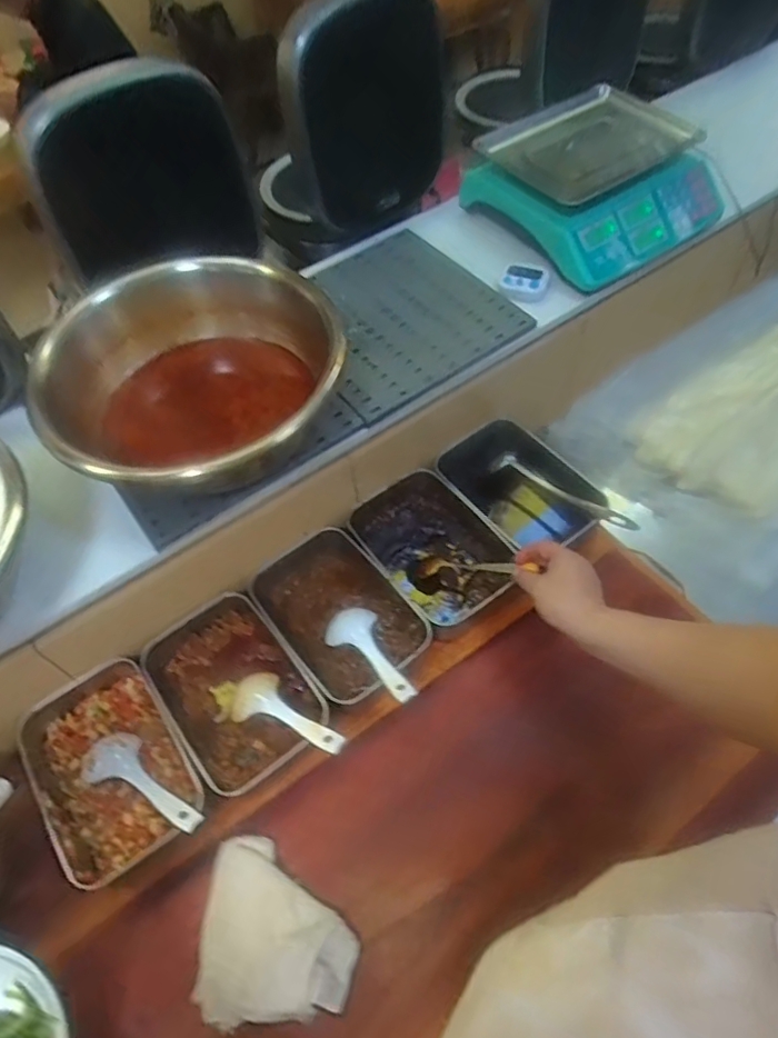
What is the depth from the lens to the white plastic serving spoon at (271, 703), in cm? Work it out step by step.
Edge pixels: (233, 700), (345, 739)
Real span across the view ≈ 13.4 cm
Span in pixels = √((345 - 233)² + (739 - 700)²) = 119 px
Focal length ≈ 640 px
Distance = focal length · real span / span in pixels = 640 · 13.4 / 119 = 72.1 cm
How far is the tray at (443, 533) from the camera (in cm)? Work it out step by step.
Edge pixels: (381, 491), (490, 603)
Real span across the view ≈ 21.1 cm
Span in pixels = √((490 - 381)² + (603 - 491)²) = 156 px
Distance = focal length · real span / span in pixels = 640 · 21.1 / 156 = 86.6 cm
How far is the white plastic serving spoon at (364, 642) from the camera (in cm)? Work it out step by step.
Edge pixels: (329, 623), (417, 693)
Real span across the view ≈ 13.2 cm
Span in pixels = √((417 - 329)² + (693 - 623)²) = 112 px
Distance = focal length · real span / span in pixels = 640 · 13.2 / 112 = 75.4 cm
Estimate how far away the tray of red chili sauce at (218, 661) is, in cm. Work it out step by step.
Edge pixels: (176, 625), (280, 768)
Real span across the view ≈ 21.1 cm
Span in pixels = √((280 - 176)² + (768 - 625)²) = 177 px
Distance = focal length · real span / span in pixels = 640 · 21.1 / 177 = 76.3 cm
